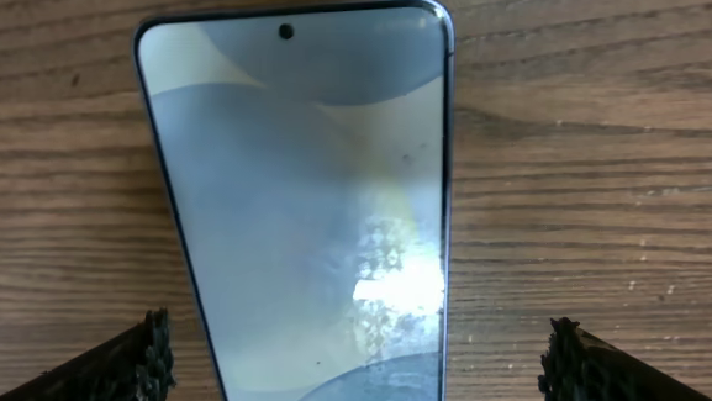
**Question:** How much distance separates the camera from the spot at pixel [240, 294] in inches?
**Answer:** Approximately 4.8 inches.

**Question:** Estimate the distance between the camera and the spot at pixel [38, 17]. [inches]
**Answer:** That's 4.0 inches.

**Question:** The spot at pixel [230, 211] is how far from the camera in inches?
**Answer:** The camera is 4.3 inches from the spot at pixel [230, 211].

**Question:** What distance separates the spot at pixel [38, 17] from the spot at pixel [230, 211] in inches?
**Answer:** It's about 2.6 inches.

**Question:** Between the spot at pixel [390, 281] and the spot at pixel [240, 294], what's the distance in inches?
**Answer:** ~1.8 inches

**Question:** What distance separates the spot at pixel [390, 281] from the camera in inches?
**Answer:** About 4.6 inches from the camera.

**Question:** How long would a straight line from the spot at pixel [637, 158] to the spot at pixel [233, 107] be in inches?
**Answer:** Straight line: 4.3 inches.

